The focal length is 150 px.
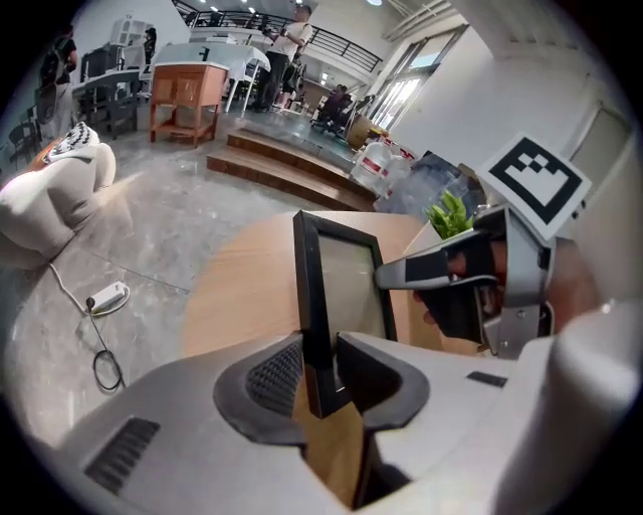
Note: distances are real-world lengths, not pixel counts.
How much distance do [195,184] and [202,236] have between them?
1.580 ft

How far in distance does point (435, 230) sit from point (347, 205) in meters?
1.084

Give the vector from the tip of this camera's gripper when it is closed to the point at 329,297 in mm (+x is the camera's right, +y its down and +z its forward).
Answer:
(-2, -22, 5)

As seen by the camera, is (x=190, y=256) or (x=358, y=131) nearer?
(x=190, y=256)

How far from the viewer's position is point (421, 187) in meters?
0.862

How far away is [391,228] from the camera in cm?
40.7

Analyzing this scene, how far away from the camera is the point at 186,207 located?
650mm

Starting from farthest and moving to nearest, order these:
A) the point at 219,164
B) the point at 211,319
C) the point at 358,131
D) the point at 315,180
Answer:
the point at 358,131
the point at 315,180
the point at 219,164
the point at 211,319

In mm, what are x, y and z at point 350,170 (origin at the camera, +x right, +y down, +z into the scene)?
(342, -1010, 1608)

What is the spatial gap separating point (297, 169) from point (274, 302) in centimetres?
140.1

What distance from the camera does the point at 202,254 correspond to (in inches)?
22.22

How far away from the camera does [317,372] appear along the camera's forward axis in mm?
94

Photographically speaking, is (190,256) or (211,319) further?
(190,256)

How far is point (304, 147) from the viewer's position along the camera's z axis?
1418 mm

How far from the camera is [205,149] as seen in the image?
103.9 cm

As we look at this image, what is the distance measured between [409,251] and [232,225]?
80.2 centimetres

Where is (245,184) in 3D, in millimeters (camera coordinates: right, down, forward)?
(-546, -530, 979)

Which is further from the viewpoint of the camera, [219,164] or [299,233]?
[219,164]

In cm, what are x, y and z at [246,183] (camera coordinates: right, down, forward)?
(-54.4, -54.3, 98.9)

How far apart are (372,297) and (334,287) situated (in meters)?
0.046

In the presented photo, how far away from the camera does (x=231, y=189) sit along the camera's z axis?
2.903ft

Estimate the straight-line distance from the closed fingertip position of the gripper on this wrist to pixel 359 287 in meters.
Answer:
0.043

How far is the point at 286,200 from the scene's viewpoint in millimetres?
1075

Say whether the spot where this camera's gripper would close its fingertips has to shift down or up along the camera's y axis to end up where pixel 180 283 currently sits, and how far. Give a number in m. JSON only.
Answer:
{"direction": "down", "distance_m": 0.045}

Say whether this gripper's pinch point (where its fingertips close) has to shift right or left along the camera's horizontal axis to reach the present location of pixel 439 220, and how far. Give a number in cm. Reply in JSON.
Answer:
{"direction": "right", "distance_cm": 21.9}

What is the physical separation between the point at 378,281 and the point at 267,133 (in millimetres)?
1831

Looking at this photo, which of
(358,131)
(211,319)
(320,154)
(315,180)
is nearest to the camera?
(211,319)
